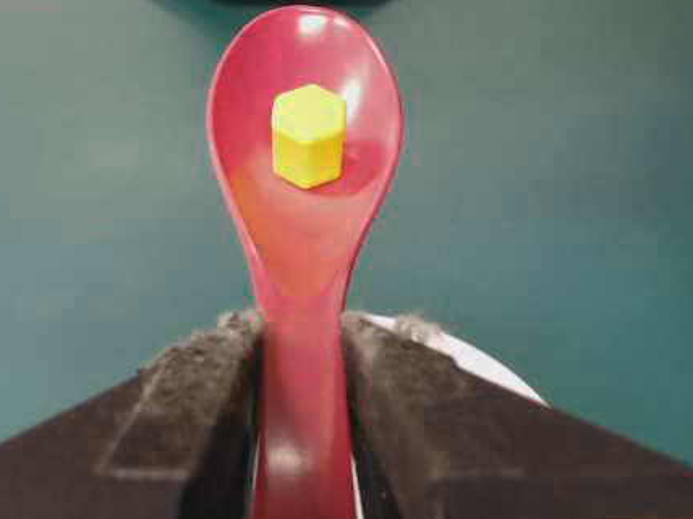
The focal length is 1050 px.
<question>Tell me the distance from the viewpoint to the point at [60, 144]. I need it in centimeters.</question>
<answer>Approx. 52.4 cm.</answer>
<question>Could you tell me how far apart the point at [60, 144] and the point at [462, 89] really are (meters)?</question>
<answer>Approx. 0.212 m.</answer>
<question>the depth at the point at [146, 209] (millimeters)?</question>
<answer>Approx. 495 mm.</answer>
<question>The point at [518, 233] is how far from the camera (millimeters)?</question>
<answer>Approx. 495 mm.</answer>
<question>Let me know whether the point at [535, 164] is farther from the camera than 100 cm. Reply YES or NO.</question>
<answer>NO.</answer>
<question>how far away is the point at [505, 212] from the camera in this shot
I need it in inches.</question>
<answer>Approx. 19.9 in.</answer>
